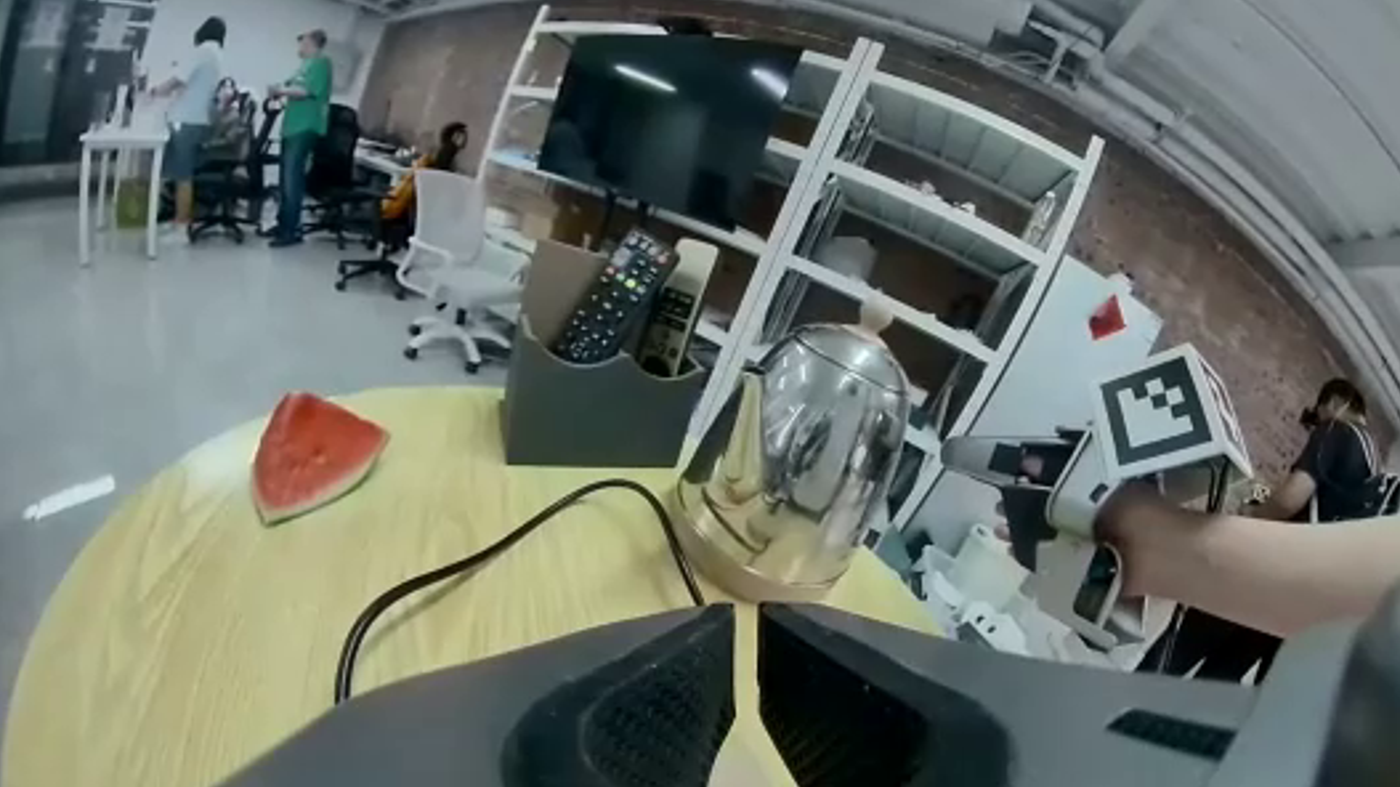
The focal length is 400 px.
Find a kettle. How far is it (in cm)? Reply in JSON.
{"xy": [779, 493], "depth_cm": 25.2}
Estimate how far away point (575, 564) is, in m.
0.236
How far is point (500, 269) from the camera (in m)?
1.994
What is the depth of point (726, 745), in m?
0.159
